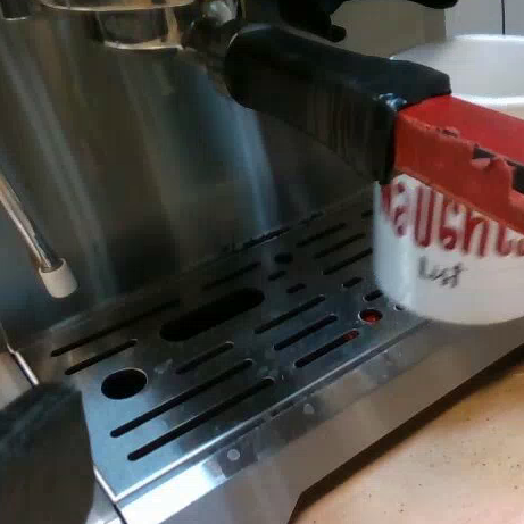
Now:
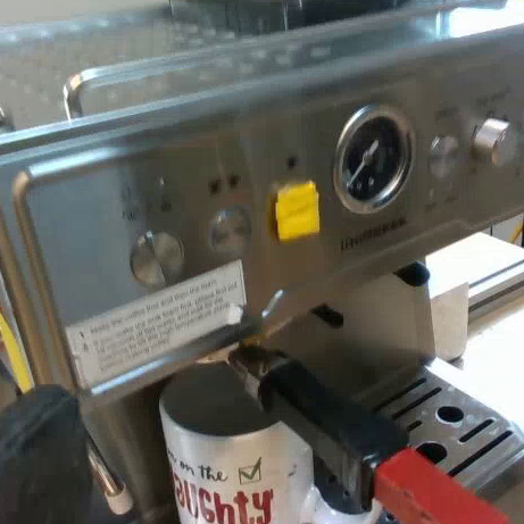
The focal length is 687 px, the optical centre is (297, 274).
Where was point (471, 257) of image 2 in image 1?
hidden
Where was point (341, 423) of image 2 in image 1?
[344, 70]
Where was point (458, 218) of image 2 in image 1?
out of view
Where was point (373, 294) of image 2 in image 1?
[379, 49]
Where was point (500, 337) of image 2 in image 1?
hidden
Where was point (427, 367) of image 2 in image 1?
hidden
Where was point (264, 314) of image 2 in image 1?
out of view
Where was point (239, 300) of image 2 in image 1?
out of view
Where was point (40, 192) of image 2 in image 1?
out of view
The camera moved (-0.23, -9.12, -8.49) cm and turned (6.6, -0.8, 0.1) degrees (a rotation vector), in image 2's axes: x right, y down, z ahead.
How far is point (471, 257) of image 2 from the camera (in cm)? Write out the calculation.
Match in image 1: hidden, so can't triangulate
Depth by eye ≈ 81.6 cm
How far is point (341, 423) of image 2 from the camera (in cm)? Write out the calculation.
Match in image 1: (344, 70)
Lens distortion: small
Corrected for the turn = (344, 70) rotated by (-6.6, 0.8, -0.1) degrees = (352, 153)
Shift in y = 153 − 423 = -270 px
Pixels from centre = 153 − 274 = -121 px
Depth = (focal length × move down − pixels from centre × move ahead) / shift = (687 × (-9.12) − (-121) × (-8.49)) / (-270) = (-6265.44 − 1027.29) / (-270) = -7292.73 / (-270) = 27.0 cm
